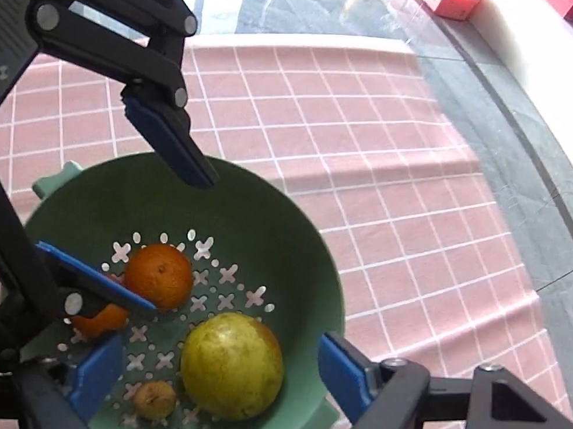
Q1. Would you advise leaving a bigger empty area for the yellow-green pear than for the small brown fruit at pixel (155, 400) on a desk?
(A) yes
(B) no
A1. A

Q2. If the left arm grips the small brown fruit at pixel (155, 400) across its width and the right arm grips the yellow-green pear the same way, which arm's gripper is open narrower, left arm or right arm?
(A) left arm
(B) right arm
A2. A

